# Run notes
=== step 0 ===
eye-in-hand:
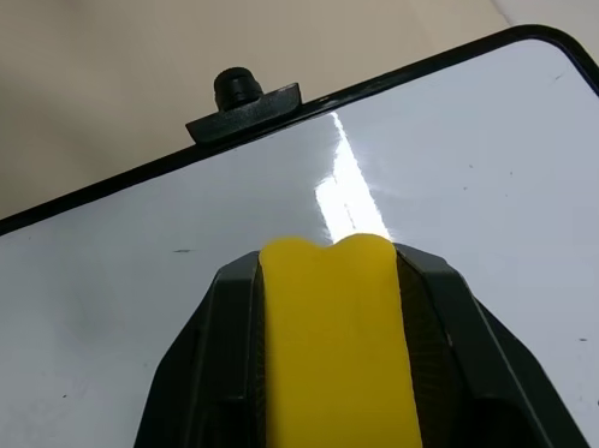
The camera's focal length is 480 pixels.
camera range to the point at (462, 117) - 4.6 inches
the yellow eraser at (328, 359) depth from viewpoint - 3.2 inches
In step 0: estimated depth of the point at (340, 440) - 3.0 inches
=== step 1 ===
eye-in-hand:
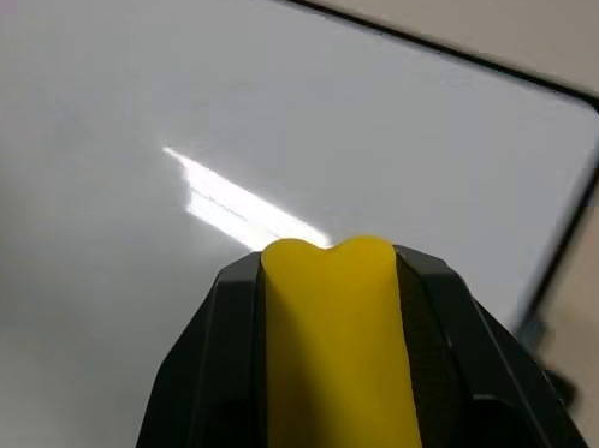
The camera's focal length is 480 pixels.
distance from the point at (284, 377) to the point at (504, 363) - 1.4 inches
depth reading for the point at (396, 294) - 3.5 inches
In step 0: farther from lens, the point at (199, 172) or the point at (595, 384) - the point at (199, 172)
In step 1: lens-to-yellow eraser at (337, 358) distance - 3.3 inches
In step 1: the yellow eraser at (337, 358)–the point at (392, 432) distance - 0.6 inches
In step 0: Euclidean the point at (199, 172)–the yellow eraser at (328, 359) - 2.3 inches
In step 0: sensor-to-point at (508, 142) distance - 4.5 inches
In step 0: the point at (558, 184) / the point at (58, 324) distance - 4.7 inches
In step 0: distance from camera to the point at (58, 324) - 4.2 inches
